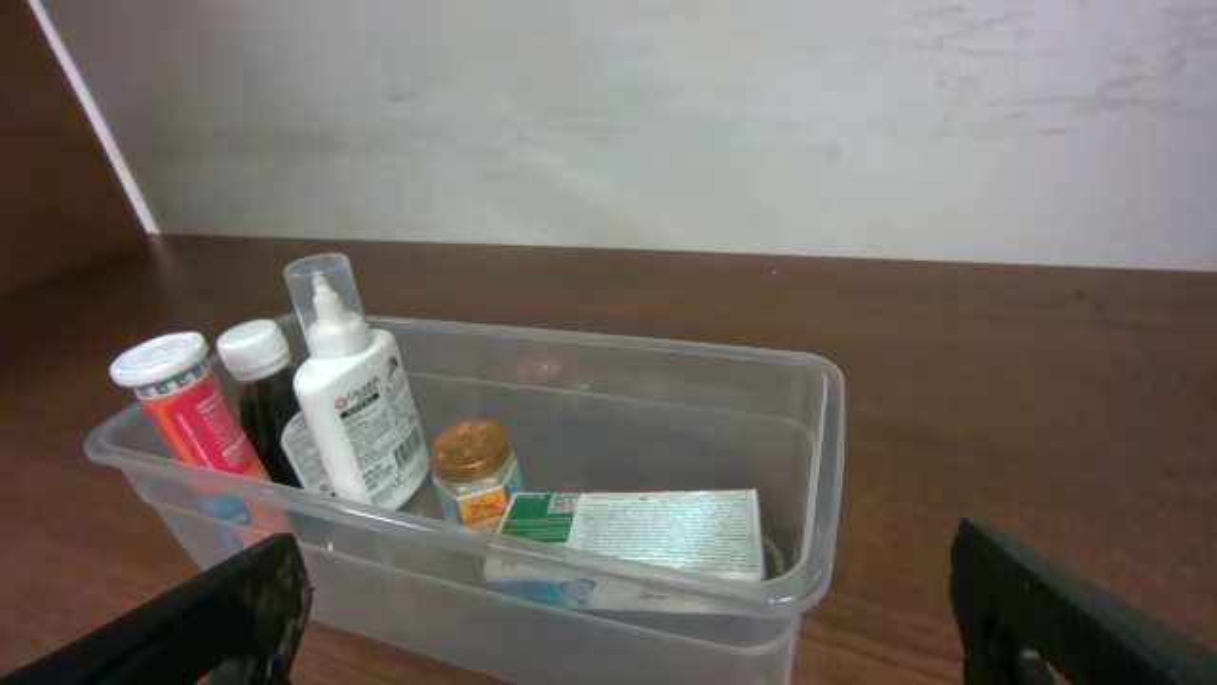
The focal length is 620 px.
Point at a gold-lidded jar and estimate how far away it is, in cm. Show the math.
Position in the image: (476, 469)
Edge pixels: (438, 488), (516, 464)
Apparent size = √((516 − 438)² + (488 − 464)²) = 82 px
Actual size ≈ 4.1 cm
Depth = focal length × actual size / apparent size = 620 × 4.1 / 82 = 31.0 cm
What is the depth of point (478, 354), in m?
0.336
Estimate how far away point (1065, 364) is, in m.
0.407
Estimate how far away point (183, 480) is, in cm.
25.6
